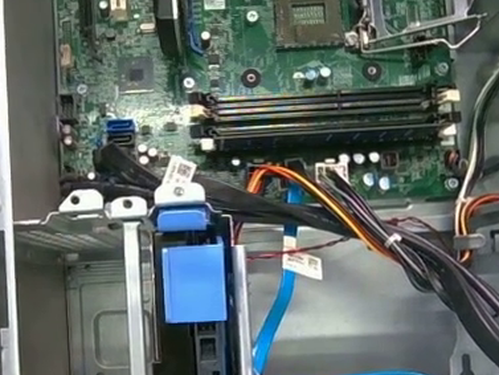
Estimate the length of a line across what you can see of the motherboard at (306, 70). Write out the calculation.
Actual span ~ 24.5 cm
Endpoints: (60, 70), (452, 70)
Span in the image = 452 - 60 = 392 px
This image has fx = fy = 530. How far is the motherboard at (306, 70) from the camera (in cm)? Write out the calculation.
Distance = focal length * actual span / span in the image = 530 * 24.5 / 392 = 33.1 cm
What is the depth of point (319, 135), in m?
0.298
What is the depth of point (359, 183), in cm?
32.3
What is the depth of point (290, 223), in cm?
27.2
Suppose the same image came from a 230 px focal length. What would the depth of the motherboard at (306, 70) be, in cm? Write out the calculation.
Distance = focal length * actual span / span in the image = 230 * 24.5 / 392 = 14.4 cm
